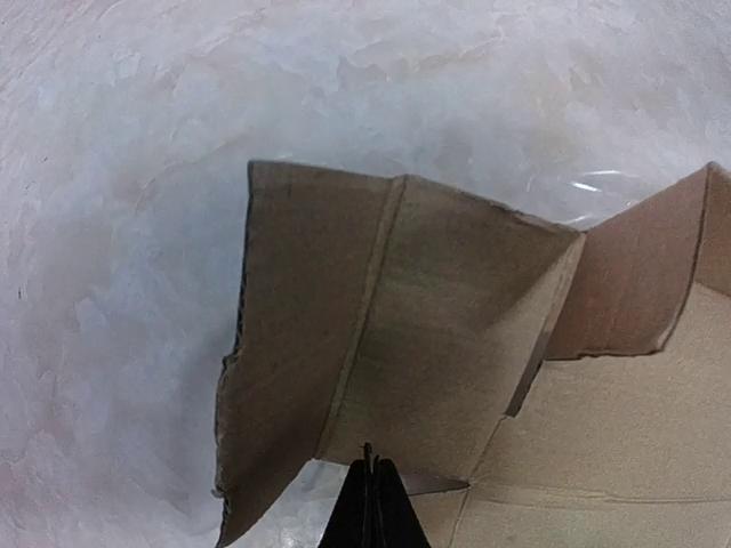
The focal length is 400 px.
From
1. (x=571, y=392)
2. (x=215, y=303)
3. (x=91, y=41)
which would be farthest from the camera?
(x=91, y=41)

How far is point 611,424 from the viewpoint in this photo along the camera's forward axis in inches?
4.92

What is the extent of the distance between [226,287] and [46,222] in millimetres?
113

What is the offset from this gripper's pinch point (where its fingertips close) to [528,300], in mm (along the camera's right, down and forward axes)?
(44, -43, 12)

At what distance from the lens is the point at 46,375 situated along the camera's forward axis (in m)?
0.148

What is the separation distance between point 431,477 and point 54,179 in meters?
0.222

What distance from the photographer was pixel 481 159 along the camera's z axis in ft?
0.507

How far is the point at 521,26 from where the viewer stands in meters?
0.165

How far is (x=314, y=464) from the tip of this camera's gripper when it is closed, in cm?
5.4

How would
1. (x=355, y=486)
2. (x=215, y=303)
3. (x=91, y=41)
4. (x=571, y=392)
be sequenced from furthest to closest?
(x=91, y=41) > (x=215, y=303) > (x=571, y=392) > (x=355, y=486)

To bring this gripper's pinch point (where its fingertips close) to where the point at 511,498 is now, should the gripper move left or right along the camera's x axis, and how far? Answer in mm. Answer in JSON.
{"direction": "right", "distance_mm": 51}

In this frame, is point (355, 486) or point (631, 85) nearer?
point (355, 486)

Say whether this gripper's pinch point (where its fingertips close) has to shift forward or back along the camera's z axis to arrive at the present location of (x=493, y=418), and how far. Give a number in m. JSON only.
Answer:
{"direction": "forward", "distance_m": 0.025}

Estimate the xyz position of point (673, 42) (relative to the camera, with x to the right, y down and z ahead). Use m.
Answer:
(0.183, -0.139, 0.163)

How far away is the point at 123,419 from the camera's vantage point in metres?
0.144

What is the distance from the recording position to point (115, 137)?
0.163 m

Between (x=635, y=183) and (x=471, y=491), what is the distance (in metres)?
0.147

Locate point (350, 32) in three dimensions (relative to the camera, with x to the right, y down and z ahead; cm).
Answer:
(-0.8, -11.3, 16.6)

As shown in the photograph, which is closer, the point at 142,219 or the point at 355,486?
the point at 355,486

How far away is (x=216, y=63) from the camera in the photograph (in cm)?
16.6

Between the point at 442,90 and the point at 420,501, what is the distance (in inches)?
6.40

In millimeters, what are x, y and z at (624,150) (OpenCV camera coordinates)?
(119, -57, 154)

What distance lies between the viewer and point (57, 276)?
154mm

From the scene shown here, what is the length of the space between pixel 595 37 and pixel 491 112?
88 mm

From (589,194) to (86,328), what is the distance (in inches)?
8.99

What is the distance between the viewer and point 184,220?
15.5 centimetres
